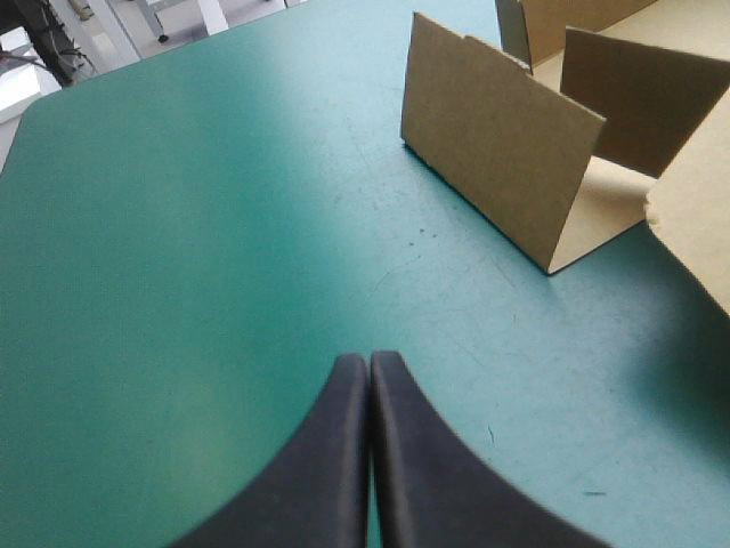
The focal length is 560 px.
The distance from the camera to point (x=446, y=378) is 0.31 metres.
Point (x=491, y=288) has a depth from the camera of 0.35 metres.
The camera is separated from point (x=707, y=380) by 0.28 metres.
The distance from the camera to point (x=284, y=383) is 0.34 metres.
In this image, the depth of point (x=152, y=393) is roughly 0.36 metres.
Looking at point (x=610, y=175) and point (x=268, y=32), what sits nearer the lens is point (x=610, y=175).
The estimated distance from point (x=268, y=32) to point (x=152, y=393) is 0.47 metres.
